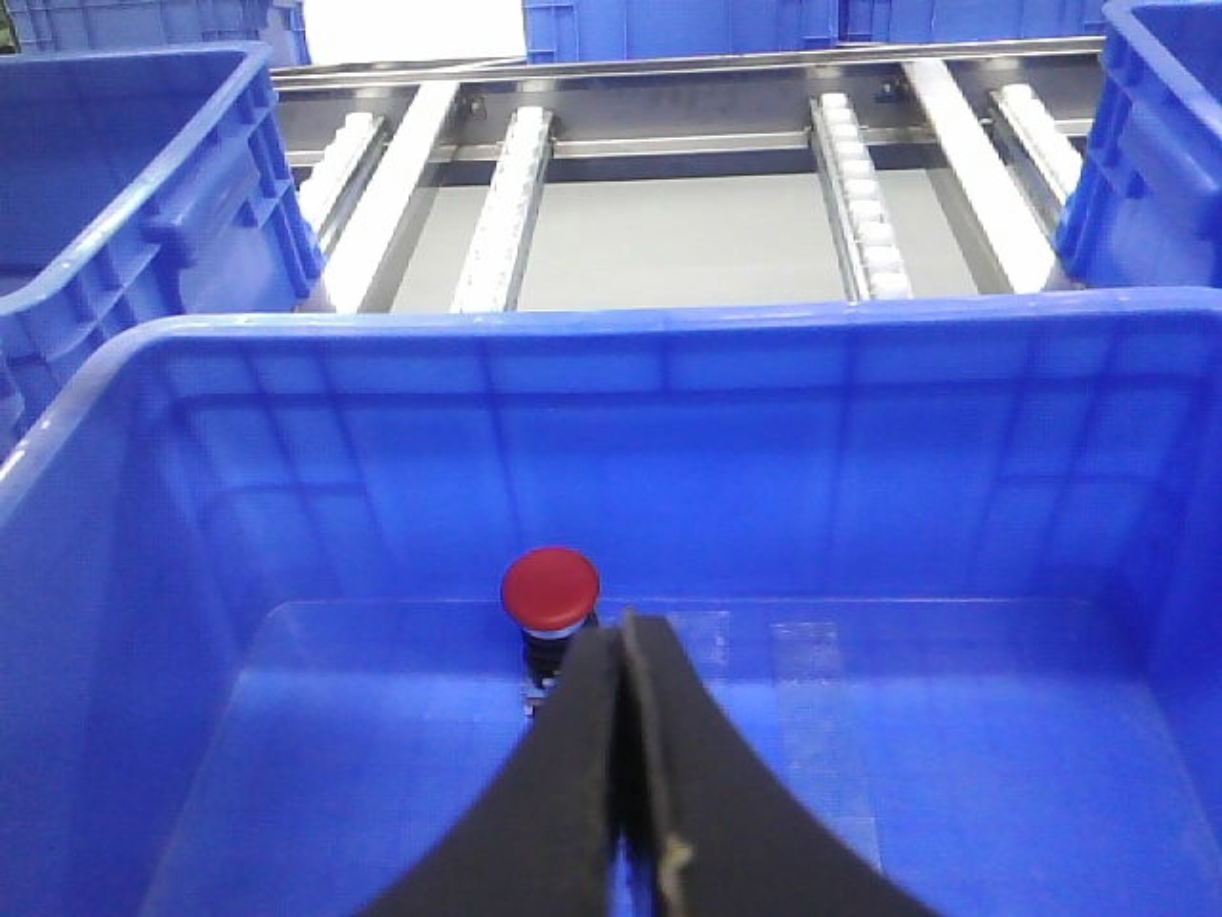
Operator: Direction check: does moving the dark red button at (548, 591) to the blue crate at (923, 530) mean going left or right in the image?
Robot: right
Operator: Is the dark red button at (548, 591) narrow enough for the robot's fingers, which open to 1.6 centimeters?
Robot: No.
